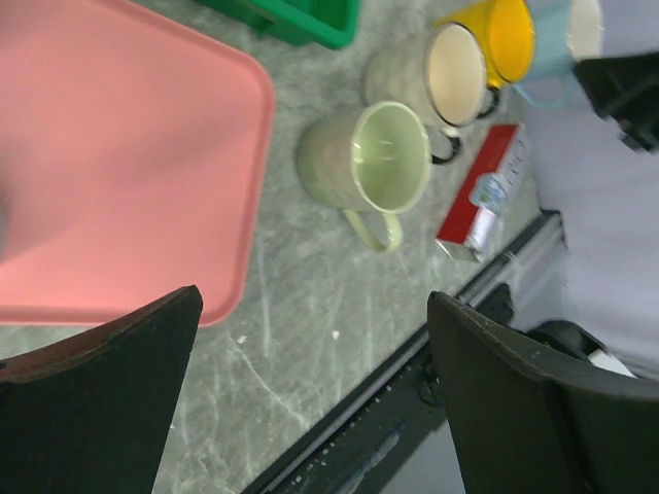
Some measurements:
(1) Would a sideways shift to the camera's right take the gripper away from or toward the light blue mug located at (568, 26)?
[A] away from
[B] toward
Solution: B
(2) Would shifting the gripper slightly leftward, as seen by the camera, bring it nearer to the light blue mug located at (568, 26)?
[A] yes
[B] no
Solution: B
